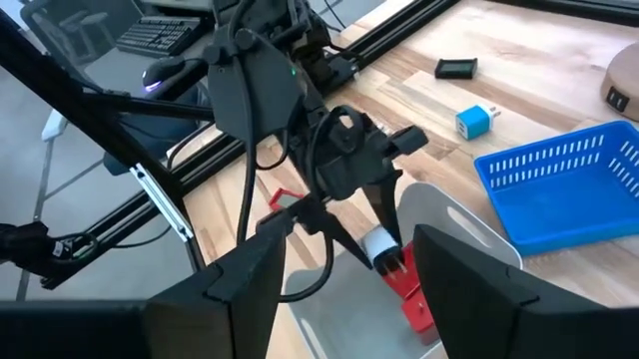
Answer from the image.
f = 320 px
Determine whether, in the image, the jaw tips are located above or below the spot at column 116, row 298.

Above

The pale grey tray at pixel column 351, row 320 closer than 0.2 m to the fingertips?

No

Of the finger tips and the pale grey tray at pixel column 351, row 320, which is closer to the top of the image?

The finger tips

